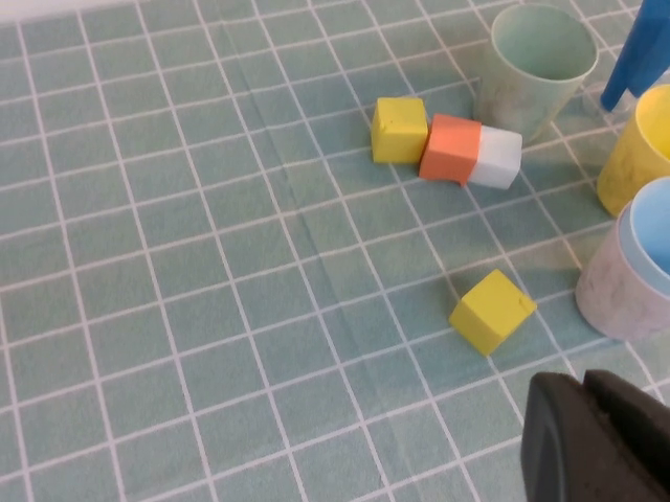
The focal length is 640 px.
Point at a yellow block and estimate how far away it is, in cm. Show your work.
Position in the image: (494, 307)
Edges: (464, 337), (515, 286)
Size in pixels = √((515 − 464)² + (337 − 286)²) = 72 px
Actual size ≈ 4.7 cm
Distance from the camera = focal length × actual size ÷ size in pixels = 640 × 4.7 ÷ 72 = 41.8 cm
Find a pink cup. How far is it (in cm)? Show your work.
Position in the image: (618, 302)
Edges: (593, 257), (645, 335)
Size in pixels = √((645 − 593)² + (335 − 257)²) = 94 px
Actual size ≈ 5.9 cm
Distance from the camera = focal length × actual size ÷ size in pixels = 640 × 5.9 ÷ 94 = 40.2 cm
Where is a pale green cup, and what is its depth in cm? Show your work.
Position in the image: (540, 52)
Edges: (484, 50), (575, 90)
Size in pixels = √((575 − 484)² + (90 − 50)²) = 99 px
Actual size ≈ 7.0 cm
Distance from the camera = focal length × actual size ÷ size in pixels = 640 × 7.0 ÷ 99 = 45.3 cm
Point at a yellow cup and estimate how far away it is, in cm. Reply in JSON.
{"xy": [639, 161], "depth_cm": 43.0}
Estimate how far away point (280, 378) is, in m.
0.402
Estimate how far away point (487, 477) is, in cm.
38.2
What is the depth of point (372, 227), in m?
0.462
